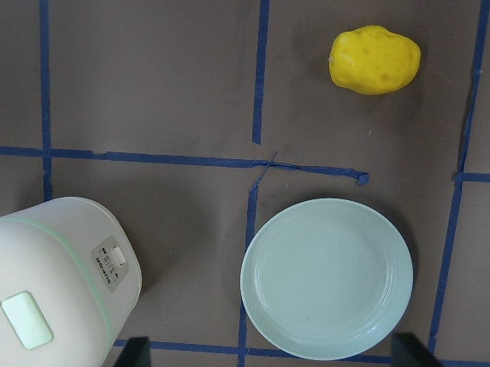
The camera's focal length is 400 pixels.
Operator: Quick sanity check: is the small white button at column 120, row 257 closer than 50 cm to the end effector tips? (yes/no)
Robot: Yes
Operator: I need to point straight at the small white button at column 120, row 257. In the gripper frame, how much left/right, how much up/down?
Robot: Left by 13.5 cm, down by 2.4 cm
